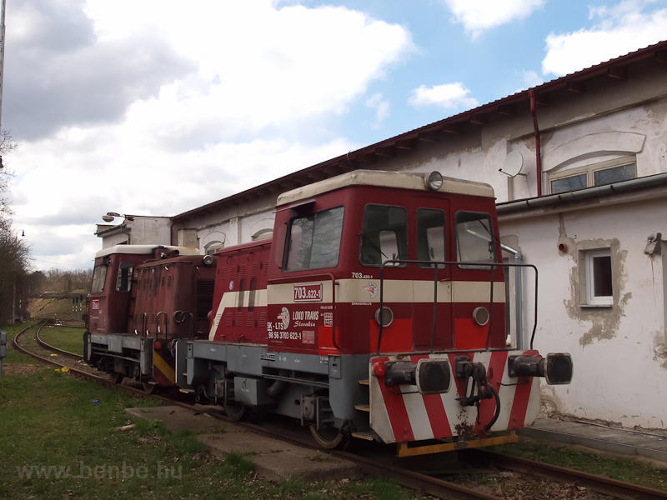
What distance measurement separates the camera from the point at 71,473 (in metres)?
6.18

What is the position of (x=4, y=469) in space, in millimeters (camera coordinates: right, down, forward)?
(-3472, 2319, 6289)

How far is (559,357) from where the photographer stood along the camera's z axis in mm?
6238

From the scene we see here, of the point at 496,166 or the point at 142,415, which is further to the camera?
the point at 496,166

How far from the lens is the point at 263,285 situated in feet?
28.5

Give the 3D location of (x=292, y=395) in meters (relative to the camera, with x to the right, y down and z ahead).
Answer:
(-0.52, 1.82, 7.46)

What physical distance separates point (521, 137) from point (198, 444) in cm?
719

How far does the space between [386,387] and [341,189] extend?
6.92ft

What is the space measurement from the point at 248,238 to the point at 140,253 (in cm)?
527

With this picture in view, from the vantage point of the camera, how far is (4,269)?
4112 centimetres

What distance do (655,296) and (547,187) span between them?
2677mm

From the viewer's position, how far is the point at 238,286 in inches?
366

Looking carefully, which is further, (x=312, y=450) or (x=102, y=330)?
(x=102, y=330)

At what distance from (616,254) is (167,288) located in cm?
797

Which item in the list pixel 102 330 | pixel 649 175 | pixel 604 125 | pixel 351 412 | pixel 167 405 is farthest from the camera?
pixel 102 330

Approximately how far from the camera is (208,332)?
1134 centimetres

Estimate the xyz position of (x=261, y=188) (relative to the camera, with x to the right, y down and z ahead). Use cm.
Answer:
(-207, -176, 1714)

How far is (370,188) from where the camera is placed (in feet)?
20.5

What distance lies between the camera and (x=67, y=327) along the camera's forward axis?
4409 centimetres

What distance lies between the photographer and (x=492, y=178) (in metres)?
10.6

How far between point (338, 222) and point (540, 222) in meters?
4.39

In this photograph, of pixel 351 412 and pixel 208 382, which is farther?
pixel 208 382

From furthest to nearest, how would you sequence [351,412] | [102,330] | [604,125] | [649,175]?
[102,330] → [604,125] → [649,175] → [351,412]
